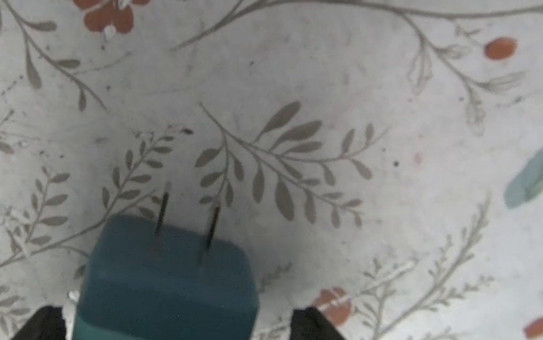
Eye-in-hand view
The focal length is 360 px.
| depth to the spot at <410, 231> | 12 centimeters. |
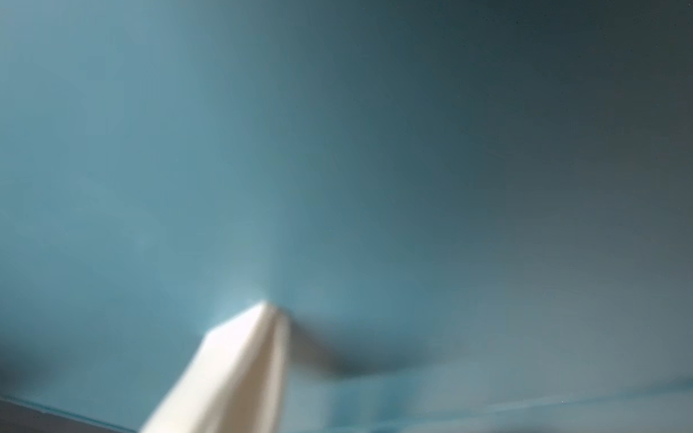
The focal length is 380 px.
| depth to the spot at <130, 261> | 5 centimeters. |
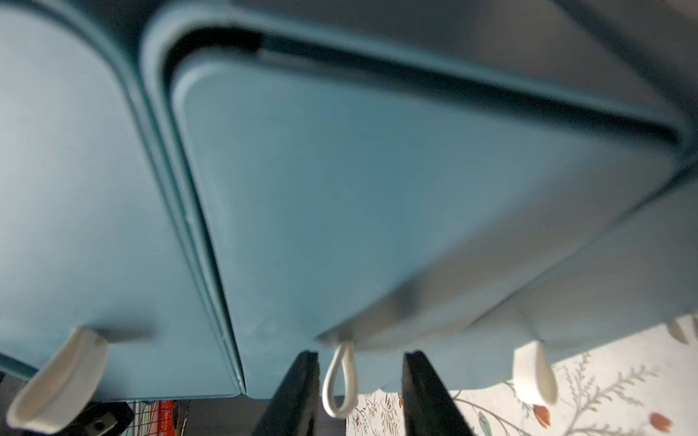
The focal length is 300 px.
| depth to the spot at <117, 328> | 10 centimeters. |
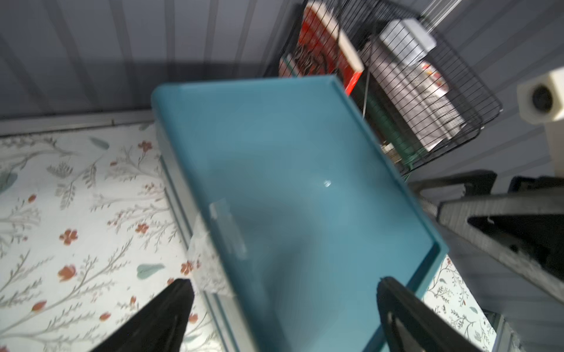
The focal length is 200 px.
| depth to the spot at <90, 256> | 24 centimeters. |
